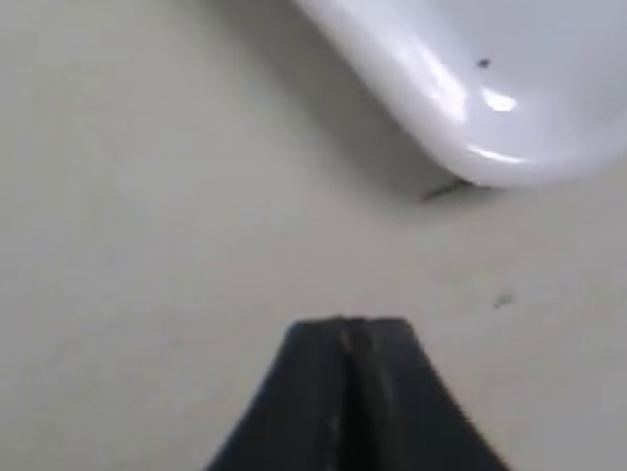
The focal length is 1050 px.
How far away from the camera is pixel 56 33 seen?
0.178m

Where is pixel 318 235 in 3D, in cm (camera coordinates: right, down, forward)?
(0.1, 0.0, 21.0)

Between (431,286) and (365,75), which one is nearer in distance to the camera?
(365,75)

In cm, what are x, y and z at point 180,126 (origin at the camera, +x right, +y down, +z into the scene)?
(-2.4, -2.0, 19.2)

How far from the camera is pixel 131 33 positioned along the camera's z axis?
0.595 feet

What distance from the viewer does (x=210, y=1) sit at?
182 millimetres

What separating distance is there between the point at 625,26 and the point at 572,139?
0.025 metres

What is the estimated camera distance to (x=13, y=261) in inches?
7.71

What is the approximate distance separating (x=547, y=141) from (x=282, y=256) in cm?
5.8

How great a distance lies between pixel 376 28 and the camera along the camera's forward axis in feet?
0.614

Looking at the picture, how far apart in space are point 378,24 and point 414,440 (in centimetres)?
11.2

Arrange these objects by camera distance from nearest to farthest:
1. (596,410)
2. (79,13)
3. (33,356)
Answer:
(79,13)
(33,356)
(596,410)

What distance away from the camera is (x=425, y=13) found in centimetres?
19.2

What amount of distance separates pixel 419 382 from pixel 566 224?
13.3 cm

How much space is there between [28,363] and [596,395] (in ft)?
0.420

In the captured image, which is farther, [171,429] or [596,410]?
[596,410]

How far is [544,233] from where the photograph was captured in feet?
0.735

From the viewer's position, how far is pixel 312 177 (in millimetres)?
204

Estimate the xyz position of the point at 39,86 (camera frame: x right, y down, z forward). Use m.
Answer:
(-0.048, -0.026, 0.182)

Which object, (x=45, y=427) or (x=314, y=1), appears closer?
(x=314, y=1)

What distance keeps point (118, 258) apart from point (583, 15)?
3.99 inches

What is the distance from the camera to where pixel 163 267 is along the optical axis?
204 mm

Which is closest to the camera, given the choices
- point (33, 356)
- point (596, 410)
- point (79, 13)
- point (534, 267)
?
point (79, 13)
